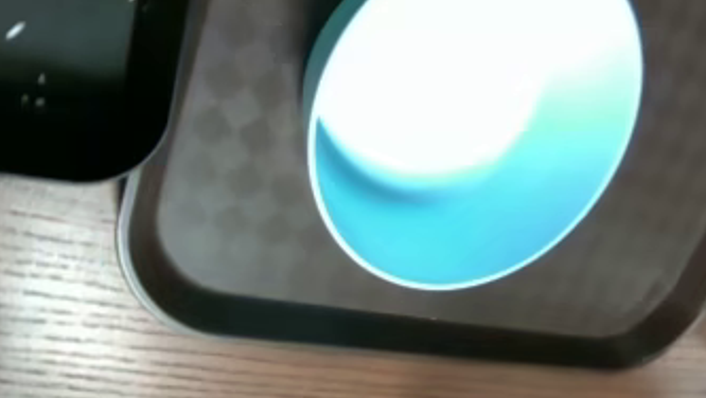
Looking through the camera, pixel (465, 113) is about 27.5 centimeters away.
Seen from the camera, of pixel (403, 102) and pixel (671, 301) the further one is pixel (671, 301).
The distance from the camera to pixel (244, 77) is 23.9 centimeters.
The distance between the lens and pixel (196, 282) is 26.4 centimeters.
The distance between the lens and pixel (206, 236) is 25.8 centimeters.
